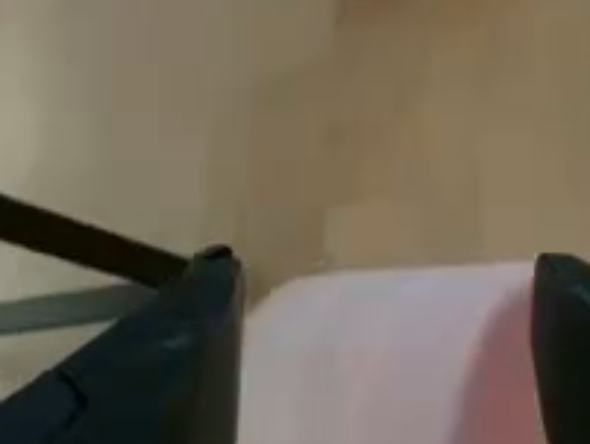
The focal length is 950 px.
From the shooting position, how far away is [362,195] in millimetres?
254

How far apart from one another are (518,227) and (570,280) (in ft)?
0.426

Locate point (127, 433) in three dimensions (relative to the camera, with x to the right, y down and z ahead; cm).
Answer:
(-1.1, 1.4, 6.6)

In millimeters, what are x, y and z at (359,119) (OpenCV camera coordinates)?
(18, -29, 261)

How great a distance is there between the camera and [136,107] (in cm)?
33.0

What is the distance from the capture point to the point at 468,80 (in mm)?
242

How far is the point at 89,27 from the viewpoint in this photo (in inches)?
14.25

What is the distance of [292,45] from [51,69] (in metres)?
0.127

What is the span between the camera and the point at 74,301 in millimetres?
324

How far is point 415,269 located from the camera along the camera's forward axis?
23.7 cm

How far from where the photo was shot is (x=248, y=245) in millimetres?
276

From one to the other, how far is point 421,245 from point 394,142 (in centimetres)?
3.1

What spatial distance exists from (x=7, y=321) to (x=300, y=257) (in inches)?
5.36

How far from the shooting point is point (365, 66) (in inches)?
10.45

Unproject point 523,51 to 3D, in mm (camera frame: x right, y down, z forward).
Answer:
(57, -42, 233)

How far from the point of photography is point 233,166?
28.9cm
